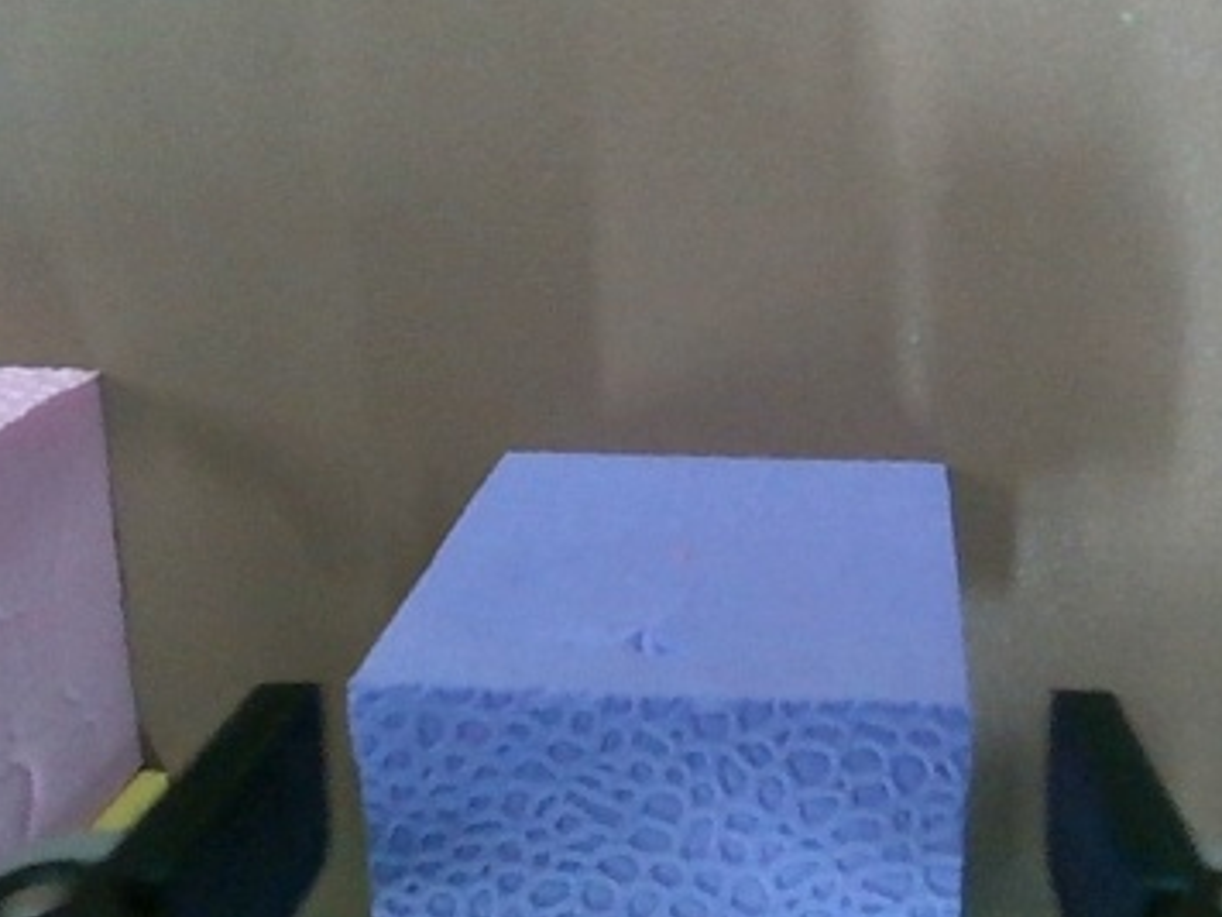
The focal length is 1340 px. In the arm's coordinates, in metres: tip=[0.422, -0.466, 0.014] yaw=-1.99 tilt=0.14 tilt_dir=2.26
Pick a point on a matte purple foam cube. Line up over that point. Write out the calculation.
Matte purple foam cube: at (664, 812)
Going straight down, the gripper lands at: (685, 775)
Offset right in the picture: about 0.004 m
Offset up in the picture: about 0.020 m, after correcting for the viewing angle (in raw pixels, the point is below the landing spot)
Picture right, in the arm's axes = (cos(yaw), sin(yaw)) = (cos(-1.99), sin(-1.99)) = (-0.407, -0.913)
Picture up, in the arm's axes = (-sin(yaw), cos(yaw)) = (0.913, -0.407)
Move = offset right * picture right + offset up * picture up = 0.004 * (-0.407, -0.913) + 0.020 * (0.913, -0.407) = (0.017, -0.012) m
Goal = tip + move = (0.422, -0.466) + (0.017, -0.012) = (0.439, -0.478) m
Distance to move = sqrt(0.017^2 + (-0.012)^2) = 0.021 m
Lined up before moving (within 0.02 m)? 0.021 >= 0.02, so no
